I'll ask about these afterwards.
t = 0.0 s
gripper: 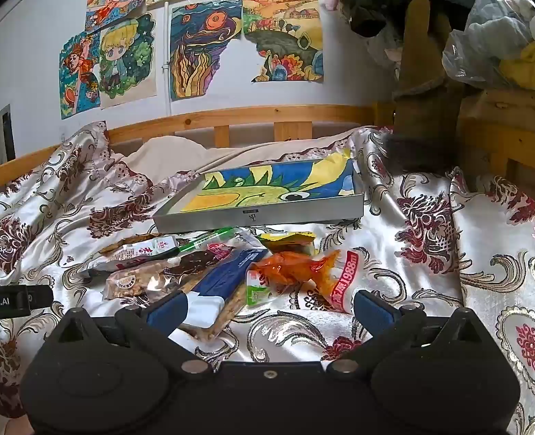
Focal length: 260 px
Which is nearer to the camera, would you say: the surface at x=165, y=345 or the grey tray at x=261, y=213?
the surface at x=165, y=345

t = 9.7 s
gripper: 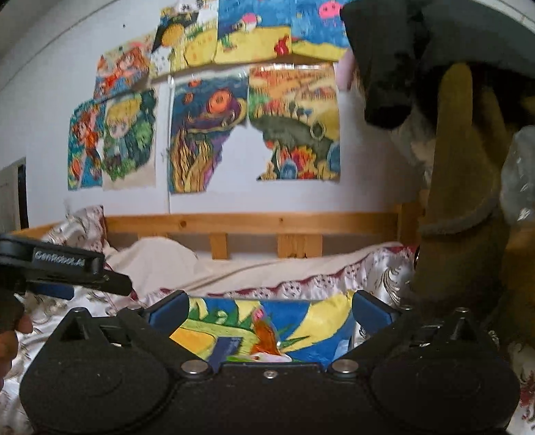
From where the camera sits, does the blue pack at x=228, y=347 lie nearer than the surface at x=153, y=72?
yes

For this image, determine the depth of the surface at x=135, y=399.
38 millimetres

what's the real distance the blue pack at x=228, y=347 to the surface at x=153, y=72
886 millimetres

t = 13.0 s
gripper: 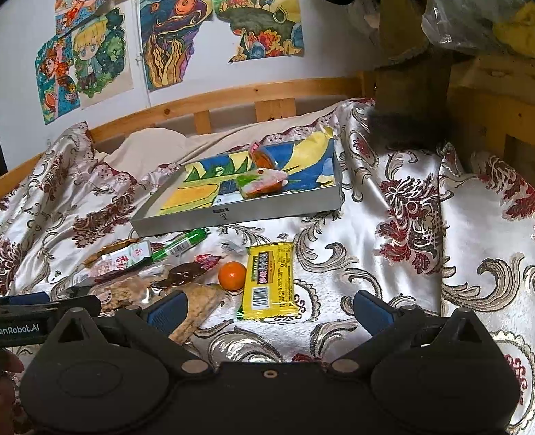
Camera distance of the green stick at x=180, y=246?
329 millimetres

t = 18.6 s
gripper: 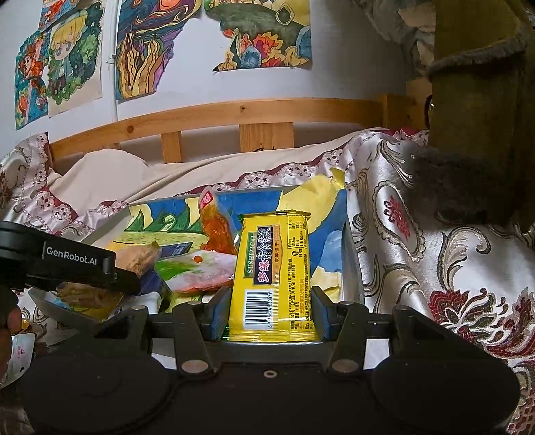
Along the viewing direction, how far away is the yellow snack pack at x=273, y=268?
151 millimetres

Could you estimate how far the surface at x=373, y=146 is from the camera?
297 millimetres

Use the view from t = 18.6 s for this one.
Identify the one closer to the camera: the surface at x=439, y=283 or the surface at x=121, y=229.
the surface at x=439, y=283

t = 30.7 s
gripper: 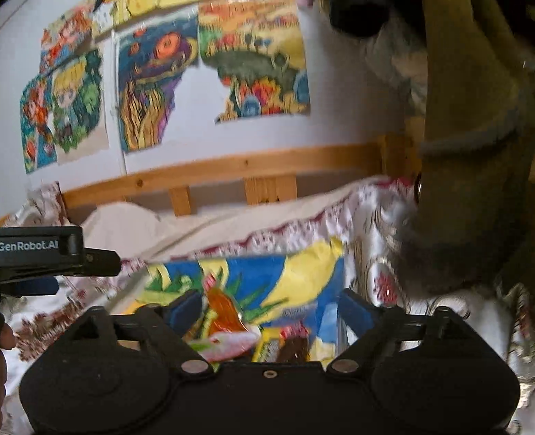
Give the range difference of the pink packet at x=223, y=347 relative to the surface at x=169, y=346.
166 millimetres

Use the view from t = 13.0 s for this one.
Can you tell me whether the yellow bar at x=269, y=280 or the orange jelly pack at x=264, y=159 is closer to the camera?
the yellow bar

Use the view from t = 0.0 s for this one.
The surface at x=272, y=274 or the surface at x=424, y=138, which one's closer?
the surface at x=272, y=274

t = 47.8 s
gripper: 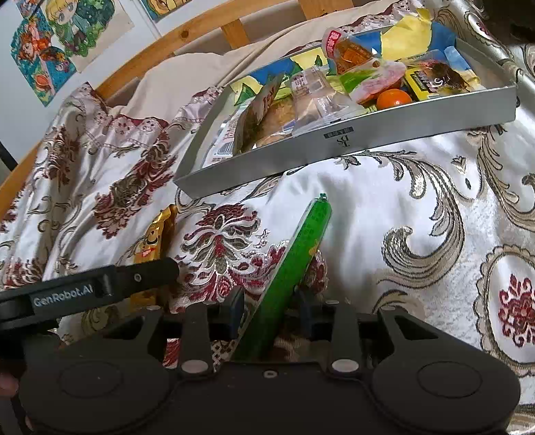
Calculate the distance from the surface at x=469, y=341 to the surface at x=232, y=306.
120 millimetres

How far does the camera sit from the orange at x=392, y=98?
185 millimetres

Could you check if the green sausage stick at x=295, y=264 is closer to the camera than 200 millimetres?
yes

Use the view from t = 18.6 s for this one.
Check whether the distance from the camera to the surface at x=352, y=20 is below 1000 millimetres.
yes

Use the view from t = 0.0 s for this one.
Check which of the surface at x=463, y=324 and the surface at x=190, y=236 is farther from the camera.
the surface at x=190, y=236

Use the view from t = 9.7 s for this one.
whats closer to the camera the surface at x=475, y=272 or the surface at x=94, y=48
the surface at x=475, y=272

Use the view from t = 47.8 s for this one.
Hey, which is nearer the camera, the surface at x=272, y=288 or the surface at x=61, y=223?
the surface at x=272, y=288

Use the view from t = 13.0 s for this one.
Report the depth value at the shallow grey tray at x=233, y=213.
362 millimetres

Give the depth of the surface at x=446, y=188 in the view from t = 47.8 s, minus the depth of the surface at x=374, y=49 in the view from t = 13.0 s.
-509 millimetres

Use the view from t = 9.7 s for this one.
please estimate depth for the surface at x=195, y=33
703 millimetres

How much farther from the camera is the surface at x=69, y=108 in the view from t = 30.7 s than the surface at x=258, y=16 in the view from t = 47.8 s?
139 millimetres

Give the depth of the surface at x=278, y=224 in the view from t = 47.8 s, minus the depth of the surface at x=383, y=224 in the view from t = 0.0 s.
-171 millimetres

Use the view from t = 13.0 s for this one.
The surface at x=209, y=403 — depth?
42 millimetres

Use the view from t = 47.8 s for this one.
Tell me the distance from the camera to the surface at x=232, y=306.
103 millimetres

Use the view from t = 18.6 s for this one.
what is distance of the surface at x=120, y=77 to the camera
548 millimetres

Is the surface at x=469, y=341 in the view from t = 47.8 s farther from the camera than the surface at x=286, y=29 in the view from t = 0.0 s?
no

